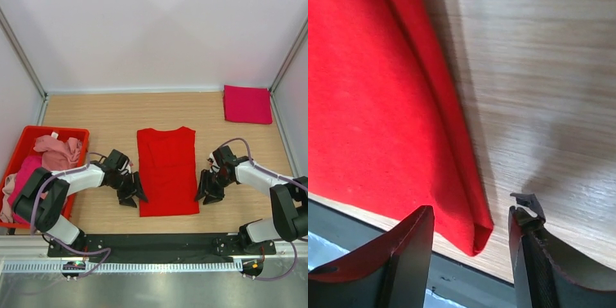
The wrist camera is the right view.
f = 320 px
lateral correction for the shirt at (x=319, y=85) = left
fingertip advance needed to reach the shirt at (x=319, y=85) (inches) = 1.0
